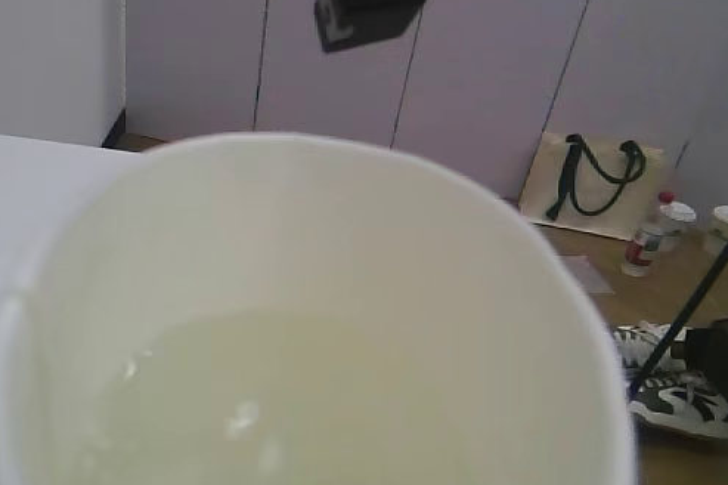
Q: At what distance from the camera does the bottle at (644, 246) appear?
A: 2.10 meters
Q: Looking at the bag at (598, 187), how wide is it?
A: 0.36 meters
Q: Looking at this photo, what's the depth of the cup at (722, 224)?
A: 2.11 meters
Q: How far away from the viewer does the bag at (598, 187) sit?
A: 2.14 meters
